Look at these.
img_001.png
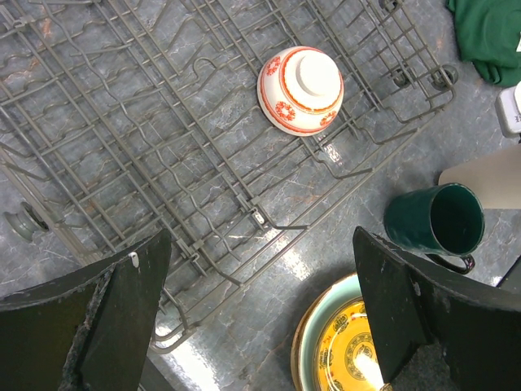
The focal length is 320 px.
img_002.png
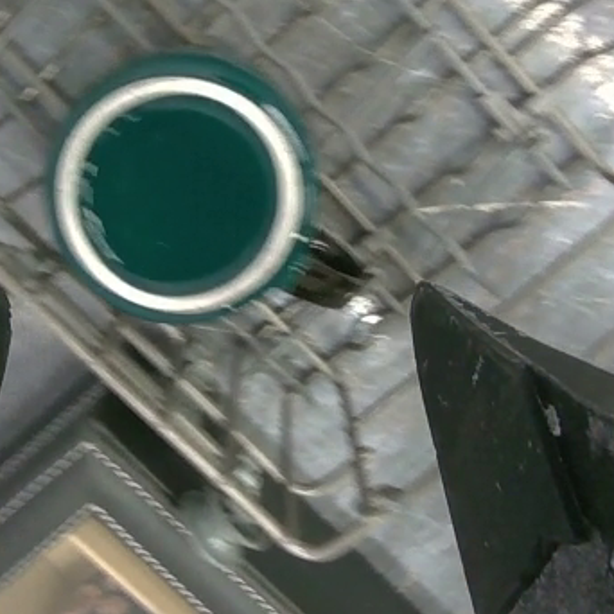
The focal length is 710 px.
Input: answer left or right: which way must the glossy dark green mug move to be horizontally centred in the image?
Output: right
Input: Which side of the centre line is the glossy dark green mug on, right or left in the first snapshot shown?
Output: right
